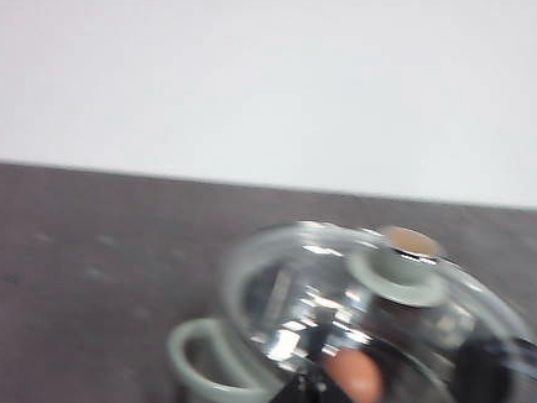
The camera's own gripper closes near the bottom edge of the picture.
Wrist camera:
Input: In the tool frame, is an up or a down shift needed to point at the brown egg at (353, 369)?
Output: It's down.
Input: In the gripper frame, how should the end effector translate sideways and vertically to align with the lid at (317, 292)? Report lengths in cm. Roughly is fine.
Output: You'd move 1cm to the right and 11cm down.
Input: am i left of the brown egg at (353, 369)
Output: Yes
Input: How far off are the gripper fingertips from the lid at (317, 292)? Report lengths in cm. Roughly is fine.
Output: Estimated at 34cm.
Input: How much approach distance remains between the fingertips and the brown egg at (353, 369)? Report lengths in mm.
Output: Close to 241mm.
